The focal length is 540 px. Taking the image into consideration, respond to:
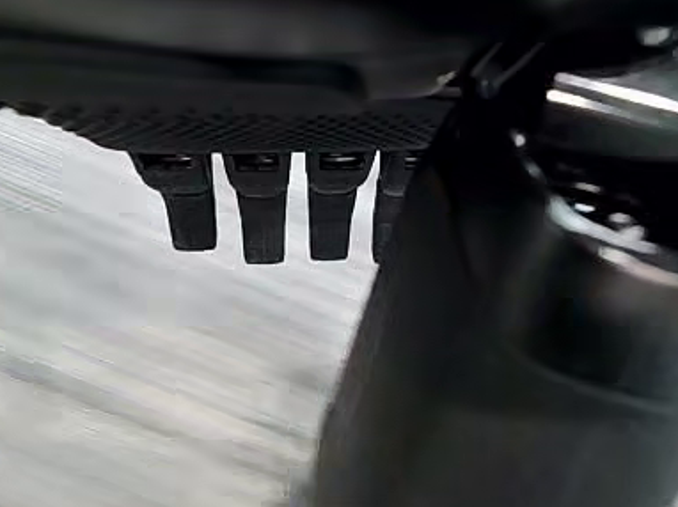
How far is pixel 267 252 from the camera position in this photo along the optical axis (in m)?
0.236

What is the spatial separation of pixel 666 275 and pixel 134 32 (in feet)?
0.190

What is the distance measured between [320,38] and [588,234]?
0.033 meters

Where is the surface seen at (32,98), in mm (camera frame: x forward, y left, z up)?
(63, 38, 19)

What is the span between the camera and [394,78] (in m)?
0.061

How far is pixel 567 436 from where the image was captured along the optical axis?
63mm

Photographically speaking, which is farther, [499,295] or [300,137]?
[300,137]

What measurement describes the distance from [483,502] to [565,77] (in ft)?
0.172

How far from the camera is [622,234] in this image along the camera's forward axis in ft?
0.184

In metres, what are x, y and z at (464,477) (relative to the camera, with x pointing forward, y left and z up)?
(0.071, -0.016, -0.028)

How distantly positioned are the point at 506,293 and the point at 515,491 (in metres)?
0.027

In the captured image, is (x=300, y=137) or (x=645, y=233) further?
(x=300, y=137)

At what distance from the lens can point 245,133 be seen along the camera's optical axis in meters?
0.084

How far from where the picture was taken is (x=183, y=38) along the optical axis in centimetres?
5.4

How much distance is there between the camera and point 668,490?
0.069 m

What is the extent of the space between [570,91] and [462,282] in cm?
2.4

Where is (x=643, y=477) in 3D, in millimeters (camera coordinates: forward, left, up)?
(66, -35, -25)

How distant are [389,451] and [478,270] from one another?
0.103ft

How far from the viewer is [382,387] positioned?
0.077m

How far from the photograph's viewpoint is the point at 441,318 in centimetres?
6.6

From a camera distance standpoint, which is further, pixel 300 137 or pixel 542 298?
pixel 300 137
